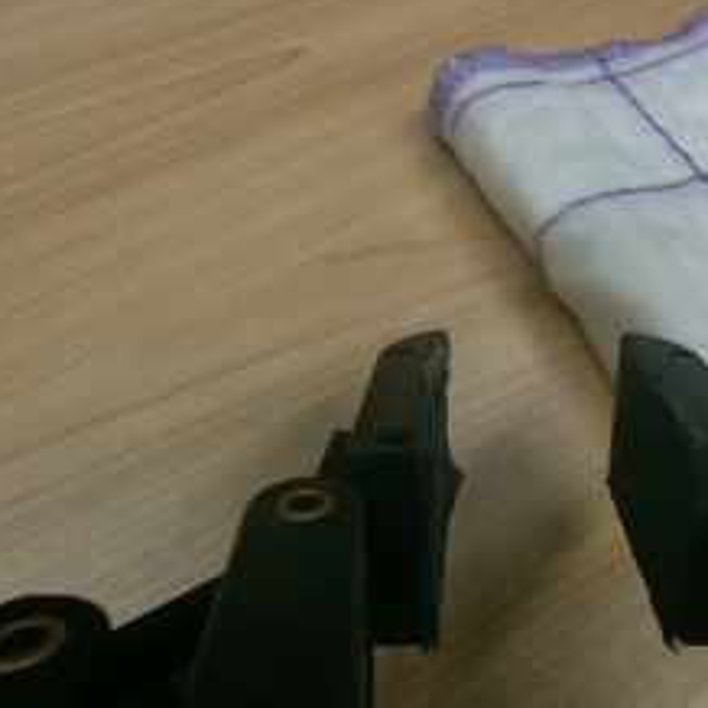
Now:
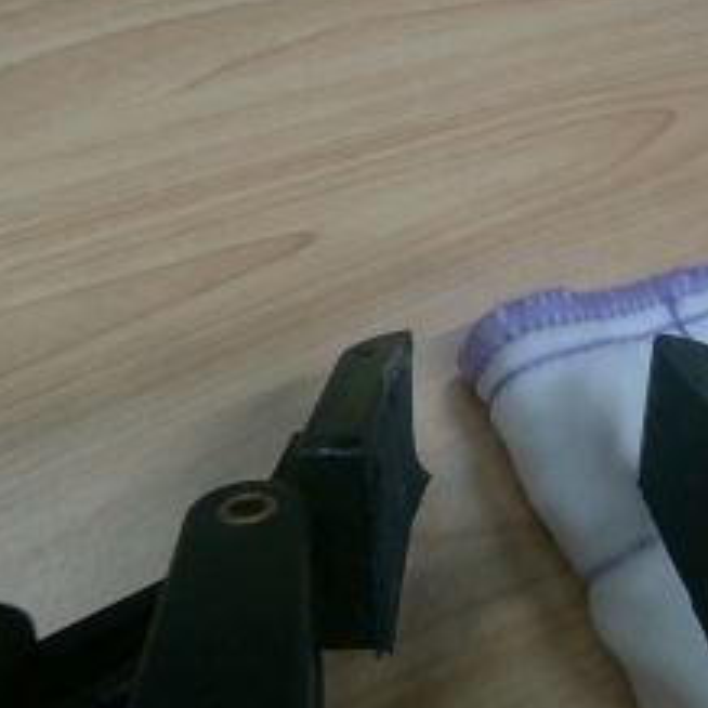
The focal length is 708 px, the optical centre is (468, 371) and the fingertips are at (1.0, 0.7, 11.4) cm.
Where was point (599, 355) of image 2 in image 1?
[536, 91]
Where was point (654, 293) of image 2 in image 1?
[588, 56]
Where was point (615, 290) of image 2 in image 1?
[553, 54]
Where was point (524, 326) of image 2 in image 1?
[472, 68]
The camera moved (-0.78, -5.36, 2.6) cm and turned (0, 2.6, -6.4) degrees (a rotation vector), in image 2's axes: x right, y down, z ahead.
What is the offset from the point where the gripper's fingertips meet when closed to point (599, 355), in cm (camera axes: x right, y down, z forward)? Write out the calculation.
Same point in image 1: (536, 91)
Lens distortion: small
Without the rotation = (536, 91) rotated by (0, -2.6, 6.4) degrees = (534, 100)
Shift in y = 100 - 355 = -255 px
Pixels from centre = 100 - 371 = -271 px
Depth = (focal length · move down - pixels from centre · move ahead) / shift = (708 · (-5.36) - (-271) · 2.6) / (-255) = (-3794.88 - (-704.6)) / (-255) = -3090.28 / (-255) = 12.1 cm
Right of the camera = (x - centre x) · depth / focal length = (599 - 468) · 12.1 / 708 = 2.2 cm
Down from the camera = (y - centre y) · depth / focal length = (355 - 371) · 12.1 / 708 = -0.3 cm
Offset = (right, down, depth) - fingertips = (2.2, -0.3, 12.1) - (1.0, 0.7, 11.4) = (1.2, -1.0, 0.7) cm
Between the fingers? maybe
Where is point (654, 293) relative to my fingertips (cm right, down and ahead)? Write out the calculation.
Same point in image 1: (588, 56)
Lens distortion: small
Without the rotation = (588, 56) rotated by (0, -2.6, 6.4) degrees = (589, 72)
Shift in y = 72 - 293 = -221 px
Pixels from centre = 72 - 371 = -299 px
Depth = (focal length · move down - pixels from centre · move ahead) / shift = (708 · (-5.36) - (-299) · 2.6) / (-221) = (-3794.88 - (-777.4)) / (-221) = -3017.48 / (-221) = 13.7 cm
Right of the camera = (x - centre x) · depth / focal length = (654 - 468) · 13.7 / 708 = 3.6 cm
Down from the camera = (y - centre y) · depth / focal length = (293 - 371) · 13.7 / 708 = -1.5 cm
Offset = (right, down, depth) - fingertips = (3.6, -1.5, 13.7) - (1.0, 0.7, 11.4) = (2.6, -2.2, 2.3) cm
Between the fingers? no
